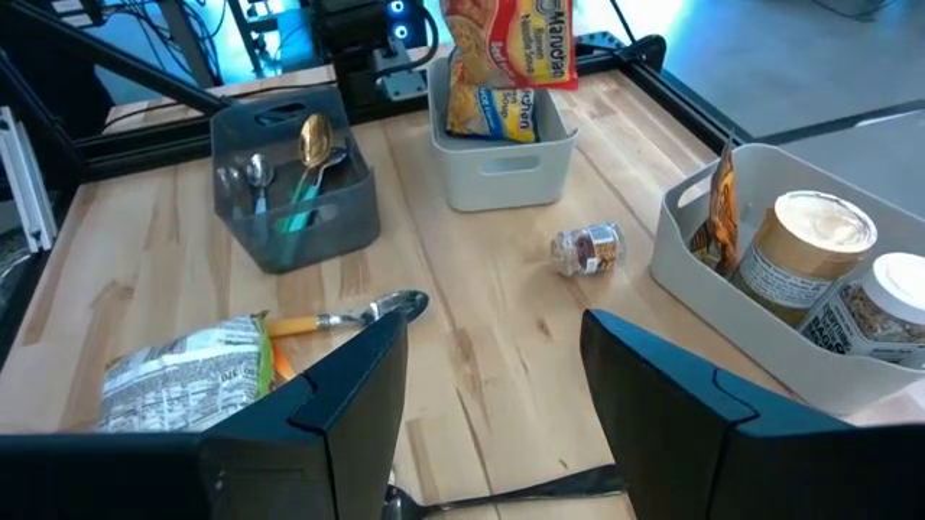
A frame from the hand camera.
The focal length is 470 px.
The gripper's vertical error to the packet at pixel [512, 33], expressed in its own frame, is 9.2 centimetres up.
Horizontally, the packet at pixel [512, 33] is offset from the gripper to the right.
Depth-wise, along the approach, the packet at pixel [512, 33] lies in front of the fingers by 32.6 centimetres.
